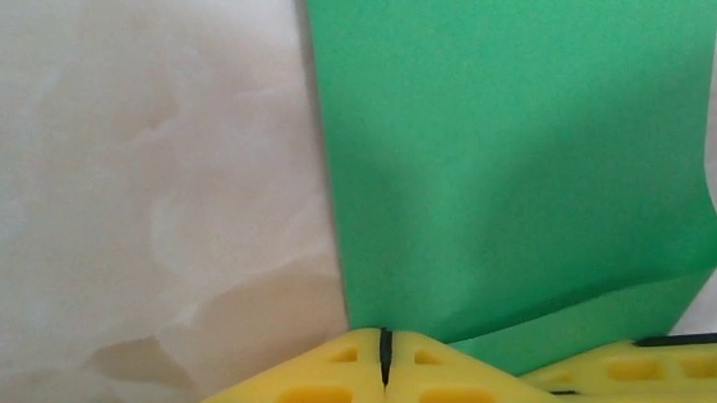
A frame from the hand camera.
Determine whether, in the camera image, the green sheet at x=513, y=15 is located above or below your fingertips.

above

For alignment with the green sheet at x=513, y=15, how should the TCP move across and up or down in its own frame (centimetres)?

right by 2.2cm, up by 5.8cm

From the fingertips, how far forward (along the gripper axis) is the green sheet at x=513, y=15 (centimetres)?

2.3cm

